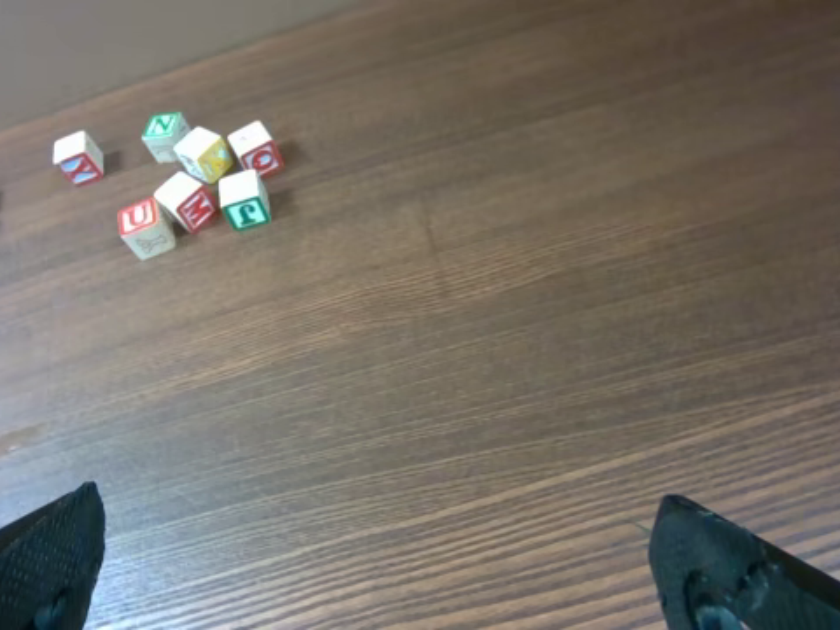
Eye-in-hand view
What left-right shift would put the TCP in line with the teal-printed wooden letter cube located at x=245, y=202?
left 10.0 centimeters
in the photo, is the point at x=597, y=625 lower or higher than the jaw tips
lower
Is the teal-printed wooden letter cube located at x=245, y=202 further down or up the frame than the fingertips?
up
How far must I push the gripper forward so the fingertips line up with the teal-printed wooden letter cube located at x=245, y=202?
34.2 centimeters
